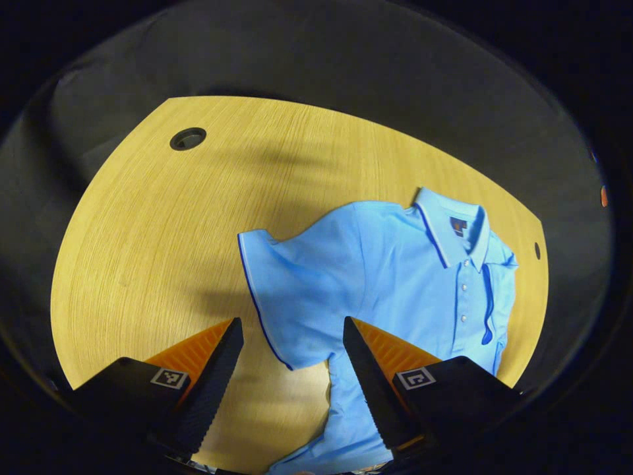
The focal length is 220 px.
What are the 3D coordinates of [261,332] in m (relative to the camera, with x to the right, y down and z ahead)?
(-0.051, 0.104, 0.179)

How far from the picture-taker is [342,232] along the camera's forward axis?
0.234m

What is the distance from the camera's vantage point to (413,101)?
255 millimetres

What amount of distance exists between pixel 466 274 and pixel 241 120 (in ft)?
1.449

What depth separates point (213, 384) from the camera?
69mm

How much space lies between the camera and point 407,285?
0.225 meters

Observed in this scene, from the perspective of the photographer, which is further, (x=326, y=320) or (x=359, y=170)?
(x=359, y=170)

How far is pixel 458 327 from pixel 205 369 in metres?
0.300

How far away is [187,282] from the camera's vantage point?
17.9 cm

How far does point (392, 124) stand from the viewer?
0.330 metres

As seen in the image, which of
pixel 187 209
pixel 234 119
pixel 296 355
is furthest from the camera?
pixel 234 119

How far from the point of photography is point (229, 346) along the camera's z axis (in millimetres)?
109

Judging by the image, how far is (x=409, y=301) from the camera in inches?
8.55

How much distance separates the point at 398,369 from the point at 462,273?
0.800 feet

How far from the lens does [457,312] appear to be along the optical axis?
0.227 m

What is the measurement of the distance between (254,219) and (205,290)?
10.0cm

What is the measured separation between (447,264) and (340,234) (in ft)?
0.524

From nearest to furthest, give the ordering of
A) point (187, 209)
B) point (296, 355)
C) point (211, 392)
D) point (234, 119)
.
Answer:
point (211, 392), point (296, 355), point (187, 209), point (234, 119)

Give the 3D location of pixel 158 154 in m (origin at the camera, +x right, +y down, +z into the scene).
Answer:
(-0.231, -0.145, 0.226)

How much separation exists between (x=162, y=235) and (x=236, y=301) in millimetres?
120

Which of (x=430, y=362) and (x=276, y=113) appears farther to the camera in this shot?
(x=276, y=113)

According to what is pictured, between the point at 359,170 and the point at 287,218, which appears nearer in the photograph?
the point at 287,218

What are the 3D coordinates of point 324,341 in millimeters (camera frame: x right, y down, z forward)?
(11, 116, 186)
